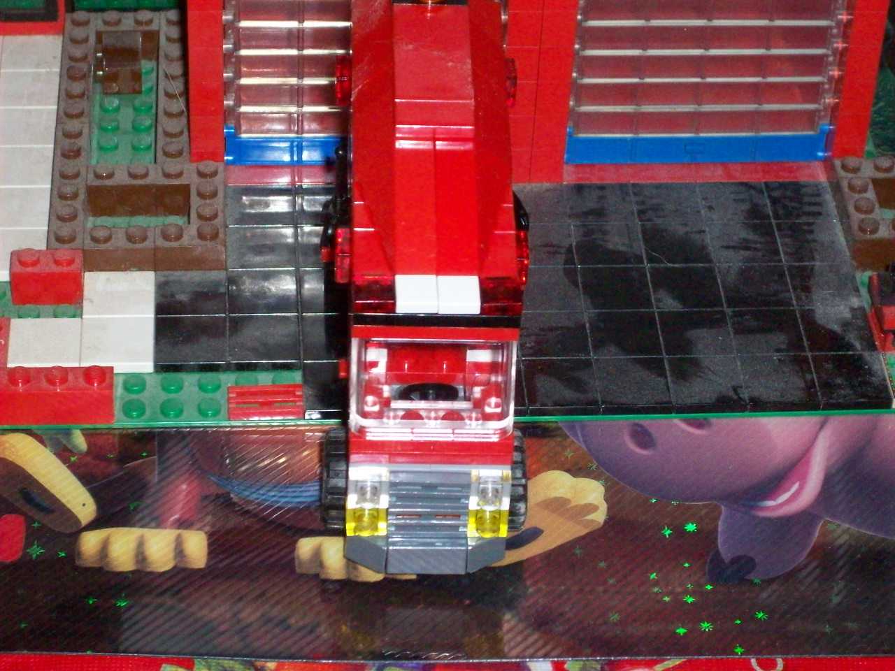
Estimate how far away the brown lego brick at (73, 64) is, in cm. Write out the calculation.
Edges: (80, 13), (72, 122)
True size ≈ 2.7 cm
Size in the image = sqrt((80 - 72)^2 + (122 - 13)^2) = 109 px
Focal length ≈ 2860 px
Depth = focal length * true size / size in the image = 2860 * 2.7 / 109 = 70.8 cm
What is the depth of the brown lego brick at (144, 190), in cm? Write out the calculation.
Edges: (85, 190), (190, 190)
True size ≈ 2.4 cm
Size in the image = 190 - 85 = 105 px
Depth = focal length * true size / size in the image = 2860 * 2.4 / 105 = 65.4 cm
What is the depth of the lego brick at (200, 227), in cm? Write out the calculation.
Edges: (191, 163), (193, 270)
True size ≈ 2.5 cm
Size in the image = sqrt((193 - 191)^2 + (270 - 163)^2) = 107 px
Depth = focal length * true size / size in the image = 2860 * 2.5 / 107 = 66.8 cm
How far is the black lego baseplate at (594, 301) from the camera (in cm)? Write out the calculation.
Edges: (154, 306), (864, 306)
True size ≈ 16.1 cm
Size in the image = 864 - 154 = 710 px
Depth = focal length * true size / size in the image = 2860 * 16.1 / 710 = 64.9 cm
